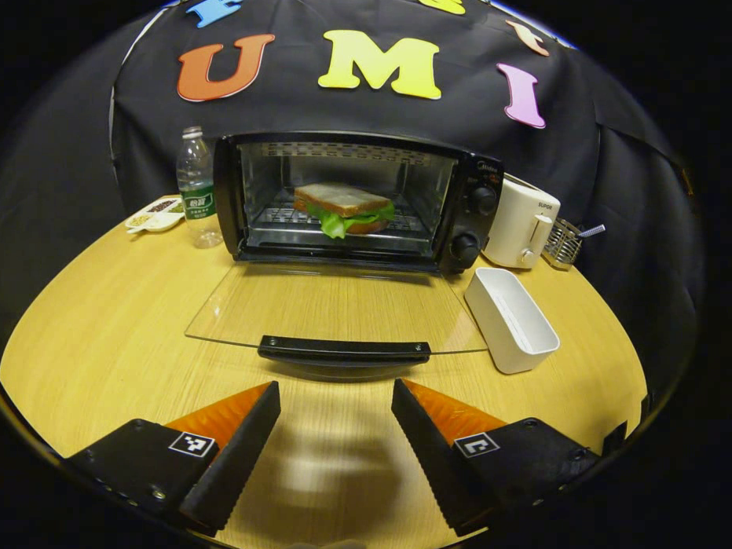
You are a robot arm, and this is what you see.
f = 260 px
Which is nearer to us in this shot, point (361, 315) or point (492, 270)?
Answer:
point (361, 315)
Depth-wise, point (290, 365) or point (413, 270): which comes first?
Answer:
point (290, 365)
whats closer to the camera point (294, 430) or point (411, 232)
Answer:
point (294, 430)
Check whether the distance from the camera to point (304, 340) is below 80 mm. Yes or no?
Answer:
no
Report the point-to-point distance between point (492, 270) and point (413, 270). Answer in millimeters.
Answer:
approx. 110 mm
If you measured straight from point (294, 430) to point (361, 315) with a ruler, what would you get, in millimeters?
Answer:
approx. 151 mm
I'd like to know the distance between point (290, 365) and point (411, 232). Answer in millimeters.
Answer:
approx. 246 mm
